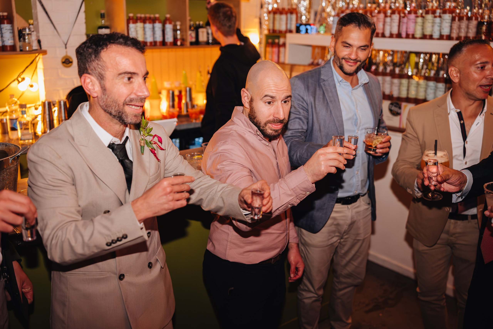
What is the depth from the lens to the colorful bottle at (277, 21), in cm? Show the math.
Edge pixels: (277, 7), (277, 33)
True size across the line of sight ≈ 22.8 cm
Size in pixels = 33 - 7 = 26 px
Focal length ≈ 480 px
Depth = focal length × true size / size in pixels = 480 × 22.8 / 26 = 420.9 cm
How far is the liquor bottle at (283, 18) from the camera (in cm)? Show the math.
Edge pixels: (283, 7), (283, 33)
True size across the line of sight ≈ 22.4 cm
Size in pixels = 33 - 7 = 26 px
Depth = focal length × true size / size in pixels = 480 × 22.4 / 26 = 413.5 cm
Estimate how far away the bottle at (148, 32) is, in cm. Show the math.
Edge pixels: (148, 14), (149, 46)
True size across the line of sight ≈ 23.4 cm
Size in pixels = √((149 - 148)² + (46 - 14)²) = 32 px
Depth = focal length × true size / size in pixels = 480 × 23.4 / 32 = 351.0 cm
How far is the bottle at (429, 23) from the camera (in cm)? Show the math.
Edge pixels: (430, 2), (427, 39)
True size across the line of sight ≈ 24.3 cm
Size in pixels = √((430 - 427)² + (39 - 2)²) = 37 px
Depth = focal length × true size / size in pixels = 480 × 24.3 / 37 = 315.2 cm
